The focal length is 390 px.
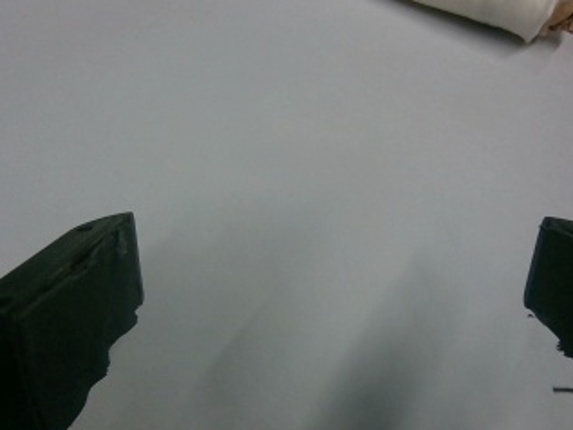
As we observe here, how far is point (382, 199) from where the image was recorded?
0.162 meters

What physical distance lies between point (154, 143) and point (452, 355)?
14.5 cm

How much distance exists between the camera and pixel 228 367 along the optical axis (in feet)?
0.406

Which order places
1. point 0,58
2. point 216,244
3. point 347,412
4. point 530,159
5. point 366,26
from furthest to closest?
point 366,26
point 0,58
point 530,159
point 216,244
point 347,412

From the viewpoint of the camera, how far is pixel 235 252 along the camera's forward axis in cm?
14.6

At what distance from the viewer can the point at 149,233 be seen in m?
0.149

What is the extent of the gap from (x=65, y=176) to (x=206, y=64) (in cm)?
9.0

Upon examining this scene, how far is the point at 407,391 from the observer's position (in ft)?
0.401

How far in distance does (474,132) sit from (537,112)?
4.1 centimetres

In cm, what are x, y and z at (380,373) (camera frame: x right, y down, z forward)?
(3.0, 5.1, 12.5)

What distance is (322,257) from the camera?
14.6cm

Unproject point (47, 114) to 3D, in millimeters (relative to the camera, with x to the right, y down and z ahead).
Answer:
(-109, -46, 180)

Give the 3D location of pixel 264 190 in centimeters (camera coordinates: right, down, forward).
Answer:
(-0.9, -1.0, 16.2)

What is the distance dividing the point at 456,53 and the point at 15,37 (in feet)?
0.790

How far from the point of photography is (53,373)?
0.203ft

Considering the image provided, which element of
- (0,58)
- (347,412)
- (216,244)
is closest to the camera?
(347,412)

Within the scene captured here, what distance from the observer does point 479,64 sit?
214 millimetres

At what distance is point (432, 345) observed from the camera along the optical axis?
13.0 cm

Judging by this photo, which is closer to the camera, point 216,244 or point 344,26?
point 216,244

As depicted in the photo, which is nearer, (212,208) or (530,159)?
(212,208)

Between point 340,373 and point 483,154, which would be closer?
point 340,373

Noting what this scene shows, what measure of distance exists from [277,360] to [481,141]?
0.449ft

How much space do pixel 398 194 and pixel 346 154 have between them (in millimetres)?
29
